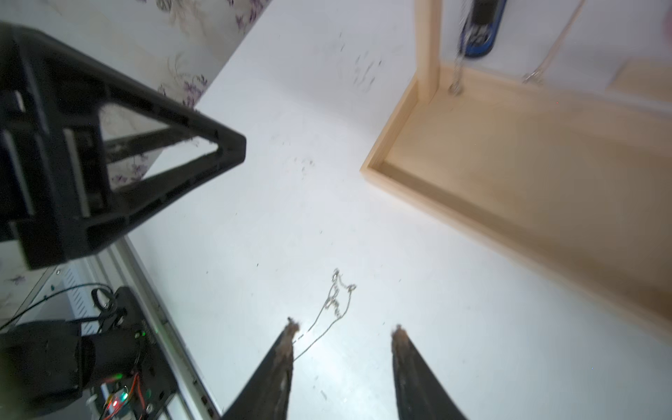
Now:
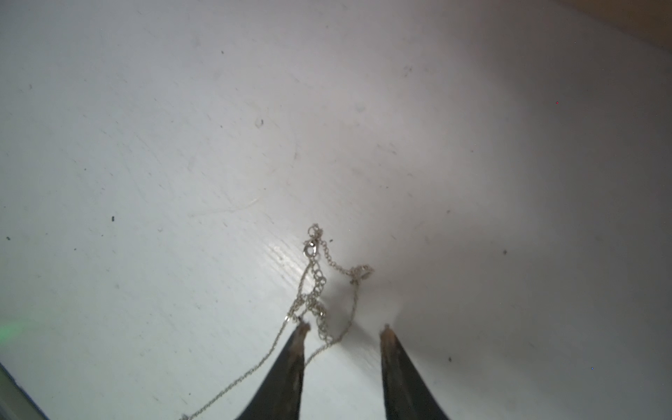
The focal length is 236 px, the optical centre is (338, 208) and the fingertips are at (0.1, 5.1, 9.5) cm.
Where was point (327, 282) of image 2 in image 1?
[339, 291]
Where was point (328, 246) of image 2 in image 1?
[341, 277]
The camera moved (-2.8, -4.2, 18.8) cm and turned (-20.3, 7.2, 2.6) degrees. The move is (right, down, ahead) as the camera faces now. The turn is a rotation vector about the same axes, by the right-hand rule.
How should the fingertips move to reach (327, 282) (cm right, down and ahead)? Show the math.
Match in image 1: (339, 291)
Lens distortion: small, but non-square pixels can throw off triangulation
Depth ≈ 10.8 cm
Right of the camera ≈ -0.5 cm
Down from the camera ≈ 3.1 cm
Offset = (right, down, depth) − fingertips = (-0.5, 3.1, 10.8) − (0.1, 5.1, 9.5) = (-0.6, -2.0, 1.3) cm
Between the fingers? no
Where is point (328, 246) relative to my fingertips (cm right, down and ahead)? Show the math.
Match in image 1: (341, 277)
Lens distortion: small, but non-square pixels can throw off triangulation
Depth ≈ 10.6 cm
Right of the camera = (x − centre x) × depth / focal length = (328 − 338) × 10.6 / 236 = -0.4 cm
Down from the camera = (y − centre y) × depth / focal length = (246 − 208) × 10.6 / 236 = 1.7 cm
Offset = (right, down, depth) − fingertips = (-0.4, 1.7, 10.6) − (0.1, 5.1, 9.5) = (-0.5, -3.4, 1.1) cm
Between the fingers? no
